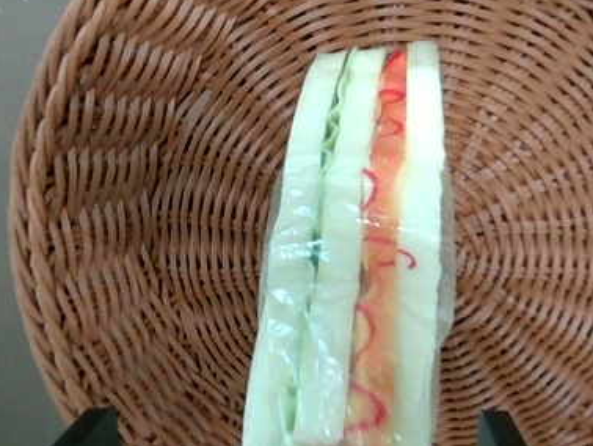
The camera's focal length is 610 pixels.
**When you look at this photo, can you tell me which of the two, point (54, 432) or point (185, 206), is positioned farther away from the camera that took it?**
Point (54, 432).

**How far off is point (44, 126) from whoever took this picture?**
Roughly 21.5 centimeters.

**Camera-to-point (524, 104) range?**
Roughly 22.7 centimeters.

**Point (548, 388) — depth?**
Roughly 24.7 centimeters.

